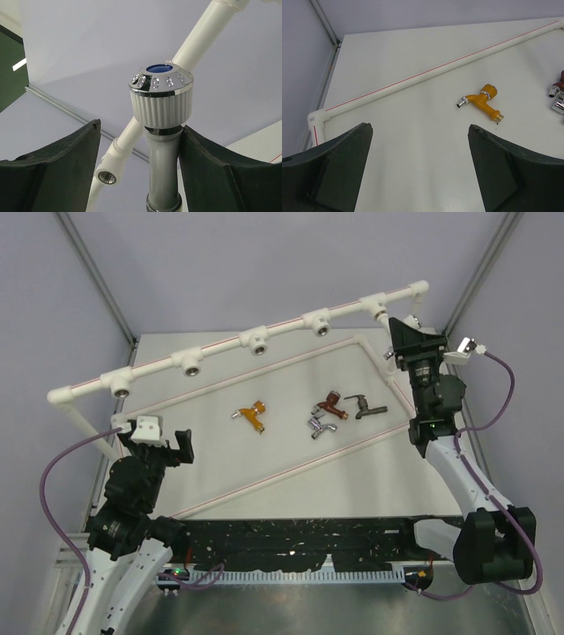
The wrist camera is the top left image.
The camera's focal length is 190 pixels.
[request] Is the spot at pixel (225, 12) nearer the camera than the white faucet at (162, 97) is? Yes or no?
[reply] no
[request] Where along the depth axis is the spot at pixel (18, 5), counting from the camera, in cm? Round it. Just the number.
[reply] 64
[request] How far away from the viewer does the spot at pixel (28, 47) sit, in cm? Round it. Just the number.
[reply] 78
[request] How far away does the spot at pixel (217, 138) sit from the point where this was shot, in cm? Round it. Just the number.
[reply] 71
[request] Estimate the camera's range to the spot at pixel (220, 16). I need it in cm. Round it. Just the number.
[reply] 16
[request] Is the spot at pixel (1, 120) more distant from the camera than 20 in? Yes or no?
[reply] yes
